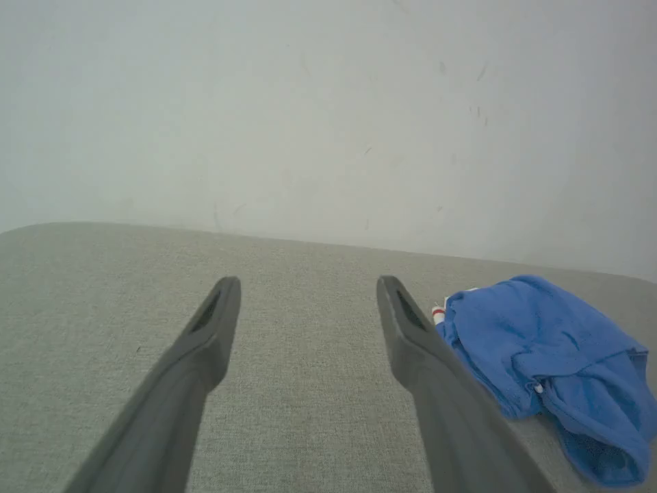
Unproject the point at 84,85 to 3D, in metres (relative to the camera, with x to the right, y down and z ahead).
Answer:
(-0.346, -0.228, 0.453)

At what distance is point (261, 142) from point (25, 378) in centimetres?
40.6

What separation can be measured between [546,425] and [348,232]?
0.421m

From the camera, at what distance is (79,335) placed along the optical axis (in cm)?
25.8

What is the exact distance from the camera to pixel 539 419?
0.254m

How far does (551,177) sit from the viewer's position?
60.7cm

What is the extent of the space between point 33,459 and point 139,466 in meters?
0.208

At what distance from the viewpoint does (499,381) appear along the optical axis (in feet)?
0.792

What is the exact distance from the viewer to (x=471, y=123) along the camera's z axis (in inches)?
21.31

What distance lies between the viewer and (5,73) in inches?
17.00

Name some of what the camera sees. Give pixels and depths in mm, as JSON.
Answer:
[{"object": "T-shirt", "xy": [543, 342], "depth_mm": 263}]

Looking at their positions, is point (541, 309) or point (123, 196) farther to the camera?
point (123, 196)

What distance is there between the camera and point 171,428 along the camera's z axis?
0.193ft

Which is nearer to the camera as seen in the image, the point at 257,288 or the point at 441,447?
the point at 441,447

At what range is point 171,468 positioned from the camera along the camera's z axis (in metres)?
0.058

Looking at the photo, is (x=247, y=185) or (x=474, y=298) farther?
(x=247, y=185)

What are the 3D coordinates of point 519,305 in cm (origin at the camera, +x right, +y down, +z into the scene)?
(16.1, 5.0, 28.8)

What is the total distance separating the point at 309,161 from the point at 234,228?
0.583ft
